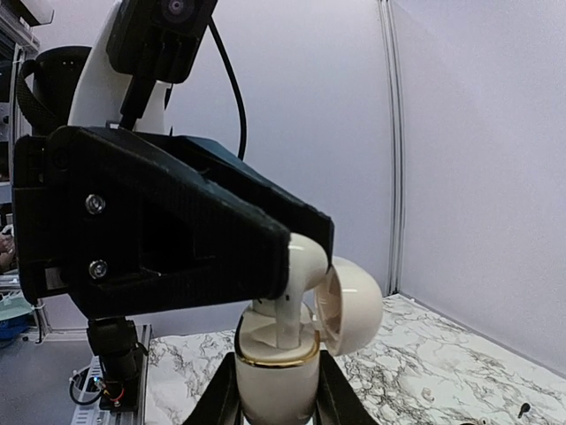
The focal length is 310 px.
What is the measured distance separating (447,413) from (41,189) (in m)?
0.56

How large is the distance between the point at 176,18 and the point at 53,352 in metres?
0.74

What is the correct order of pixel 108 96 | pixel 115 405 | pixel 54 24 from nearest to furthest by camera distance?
pixel 108 96 → pixel 115 405 → pixel 54 24

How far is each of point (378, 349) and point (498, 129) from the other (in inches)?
21.53

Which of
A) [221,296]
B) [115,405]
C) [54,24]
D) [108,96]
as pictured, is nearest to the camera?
[221,296]

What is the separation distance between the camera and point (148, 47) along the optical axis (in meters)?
0.10

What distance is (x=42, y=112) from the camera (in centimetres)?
14.1

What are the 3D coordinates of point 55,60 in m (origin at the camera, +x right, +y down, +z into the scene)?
(-0.136, -0.092, 0.139)

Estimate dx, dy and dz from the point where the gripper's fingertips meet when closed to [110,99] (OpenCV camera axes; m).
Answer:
(-0.073, -0.100, 0.021)

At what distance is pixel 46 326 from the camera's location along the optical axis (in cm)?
58.7

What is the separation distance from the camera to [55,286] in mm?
94

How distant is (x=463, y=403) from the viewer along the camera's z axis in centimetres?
36.5

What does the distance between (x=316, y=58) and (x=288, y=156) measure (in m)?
0.28

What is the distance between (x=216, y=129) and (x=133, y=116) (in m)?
0.58

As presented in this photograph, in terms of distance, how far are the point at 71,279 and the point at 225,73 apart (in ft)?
2.23

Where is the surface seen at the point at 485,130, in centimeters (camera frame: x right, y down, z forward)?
(48.0, -18.1, 56.6)

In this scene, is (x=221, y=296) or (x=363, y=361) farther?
(x=363, y=361)

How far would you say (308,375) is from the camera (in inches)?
2.59

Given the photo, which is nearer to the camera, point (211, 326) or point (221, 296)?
point (221, 296)

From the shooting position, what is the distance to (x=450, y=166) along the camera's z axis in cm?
68.4

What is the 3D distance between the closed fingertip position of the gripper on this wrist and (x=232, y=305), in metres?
0.69

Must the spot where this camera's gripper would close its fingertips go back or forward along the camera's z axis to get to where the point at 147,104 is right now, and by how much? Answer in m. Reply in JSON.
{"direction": "forward", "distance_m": 0.028}

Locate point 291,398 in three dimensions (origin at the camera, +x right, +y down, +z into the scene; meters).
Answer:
(0.004, 0.046, 0.065)

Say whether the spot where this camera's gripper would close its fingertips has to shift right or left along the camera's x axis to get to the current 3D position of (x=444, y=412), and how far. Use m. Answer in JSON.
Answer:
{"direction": "right", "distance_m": 0.269}

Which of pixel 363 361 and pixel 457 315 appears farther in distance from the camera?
pixel 457 315

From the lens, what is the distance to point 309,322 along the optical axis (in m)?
0.08

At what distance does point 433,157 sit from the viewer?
737 millimetres
